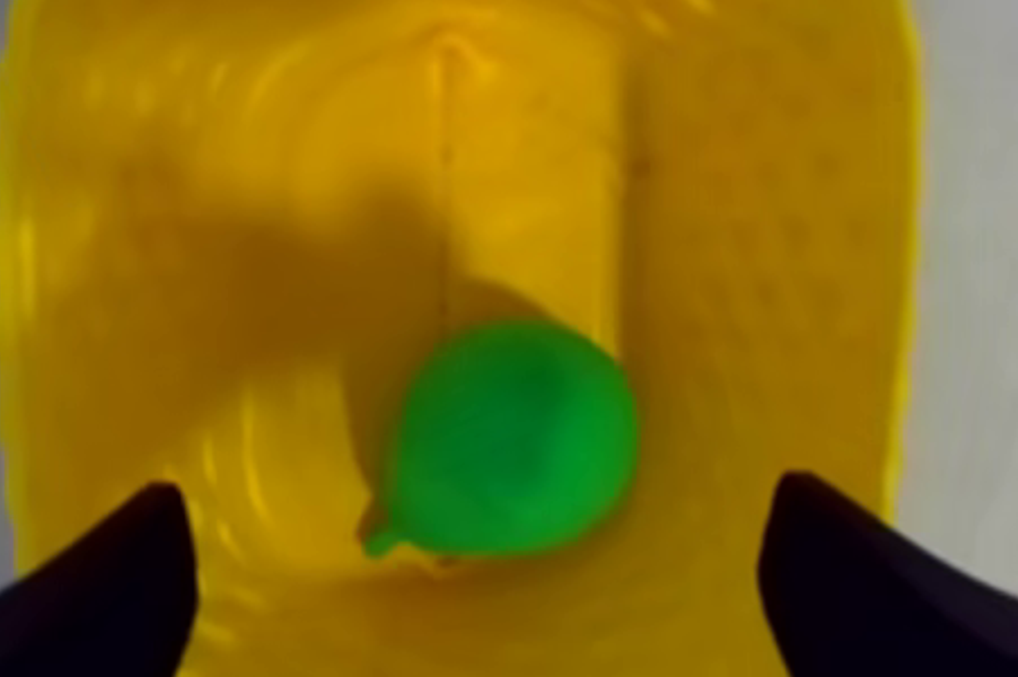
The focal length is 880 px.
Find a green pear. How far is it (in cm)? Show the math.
Pixel: (504, 438)
Edges: (392, 435), (635, 440)
Span in pixels = √((635 − 392)² + (440 − 435)²) = 243 px
Actual span ≈ 7.8 cm
Distance from the camera = focal length × actual span ÷ span in pixels = 880 × 7.8 ÷ 243 = 28.2 cm
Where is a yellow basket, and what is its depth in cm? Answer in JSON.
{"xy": [118, 190], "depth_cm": 20.0}
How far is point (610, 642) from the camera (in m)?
0.245
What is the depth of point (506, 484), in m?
0.268
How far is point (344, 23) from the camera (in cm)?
24.6
